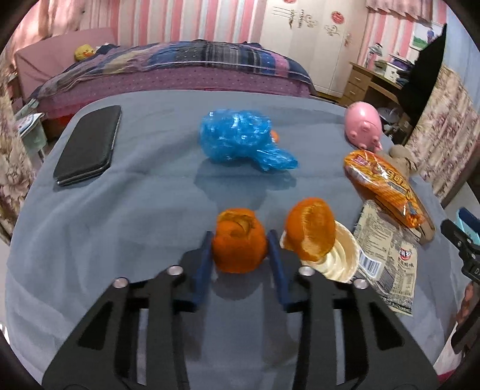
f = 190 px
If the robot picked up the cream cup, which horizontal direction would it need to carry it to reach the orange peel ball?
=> left
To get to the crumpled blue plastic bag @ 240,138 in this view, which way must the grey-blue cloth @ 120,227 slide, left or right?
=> right
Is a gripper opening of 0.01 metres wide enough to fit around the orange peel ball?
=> no
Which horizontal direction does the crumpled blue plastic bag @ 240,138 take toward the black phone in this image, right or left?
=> left
